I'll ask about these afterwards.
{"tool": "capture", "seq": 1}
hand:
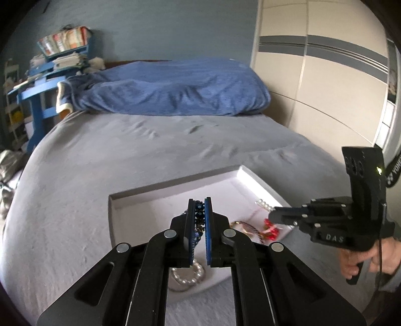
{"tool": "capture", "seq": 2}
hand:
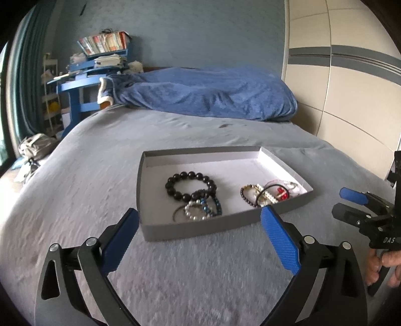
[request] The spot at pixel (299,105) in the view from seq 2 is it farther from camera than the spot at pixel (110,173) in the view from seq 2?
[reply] Yep.
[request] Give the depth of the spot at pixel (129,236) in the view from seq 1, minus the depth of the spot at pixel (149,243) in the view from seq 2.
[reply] 40 mm.
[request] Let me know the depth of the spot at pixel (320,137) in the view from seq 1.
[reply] ~1047 mm.
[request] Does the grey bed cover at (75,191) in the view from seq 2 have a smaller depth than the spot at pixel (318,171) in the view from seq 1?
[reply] Yep.
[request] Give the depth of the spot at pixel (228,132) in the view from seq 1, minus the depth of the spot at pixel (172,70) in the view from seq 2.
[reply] -409 mm.
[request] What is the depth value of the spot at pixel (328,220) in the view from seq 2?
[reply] ~204 mm.
